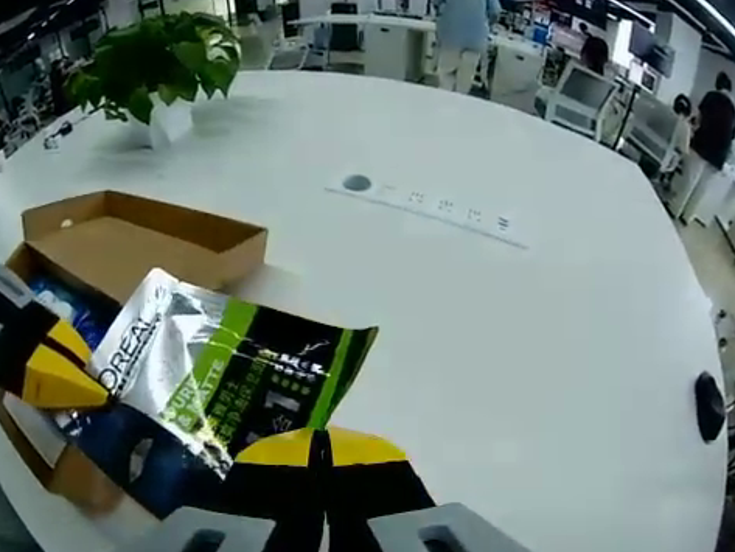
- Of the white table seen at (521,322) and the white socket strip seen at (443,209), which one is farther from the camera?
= white socket strip
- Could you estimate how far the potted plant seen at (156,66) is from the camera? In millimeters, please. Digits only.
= 405
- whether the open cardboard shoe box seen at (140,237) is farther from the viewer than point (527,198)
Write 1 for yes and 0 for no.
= 0
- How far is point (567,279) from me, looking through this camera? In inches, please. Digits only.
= 14.3
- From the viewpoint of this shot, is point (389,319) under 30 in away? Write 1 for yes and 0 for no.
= 1
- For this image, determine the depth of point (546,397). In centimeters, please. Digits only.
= 26.4
